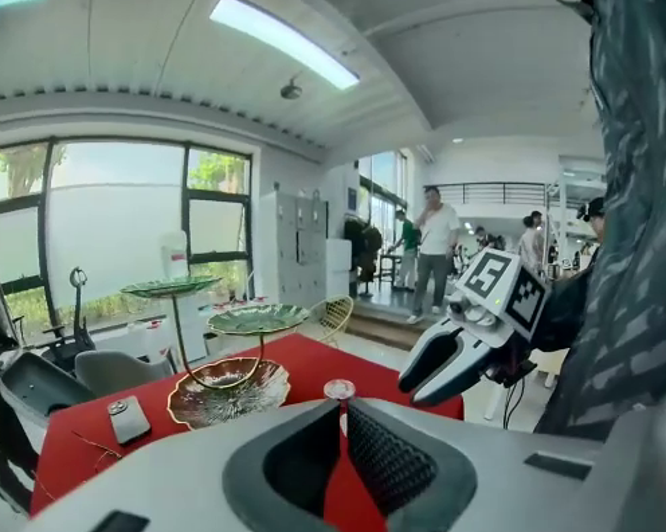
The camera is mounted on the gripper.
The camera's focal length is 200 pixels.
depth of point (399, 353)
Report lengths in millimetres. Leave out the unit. 2008
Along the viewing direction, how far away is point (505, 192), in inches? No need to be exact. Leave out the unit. 214
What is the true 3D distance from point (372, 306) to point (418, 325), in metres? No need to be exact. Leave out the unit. 0.88
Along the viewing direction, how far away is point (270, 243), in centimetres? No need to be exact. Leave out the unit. 264
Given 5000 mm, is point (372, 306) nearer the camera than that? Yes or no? Yes
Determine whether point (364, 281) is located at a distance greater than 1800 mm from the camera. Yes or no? Yes
